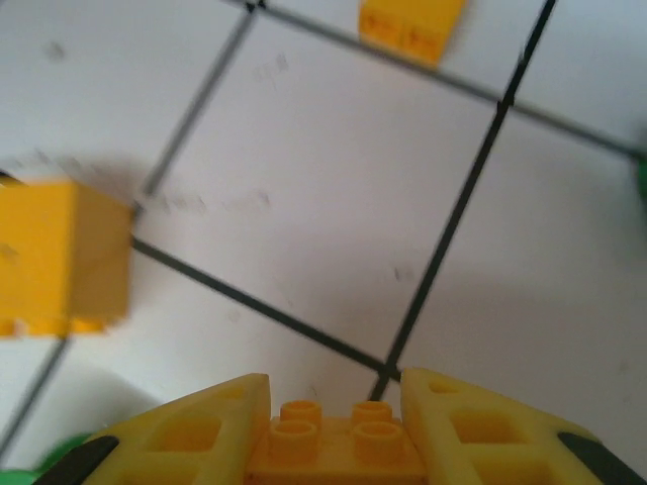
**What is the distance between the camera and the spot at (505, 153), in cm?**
13.5 centimeters

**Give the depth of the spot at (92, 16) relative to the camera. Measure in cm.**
15.4 centimeters

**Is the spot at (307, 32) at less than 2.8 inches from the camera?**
No

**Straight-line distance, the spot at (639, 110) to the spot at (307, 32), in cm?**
11.9 centimeters

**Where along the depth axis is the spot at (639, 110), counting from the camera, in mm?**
135 millimeters

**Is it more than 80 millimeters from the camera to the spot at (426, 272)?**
Yes

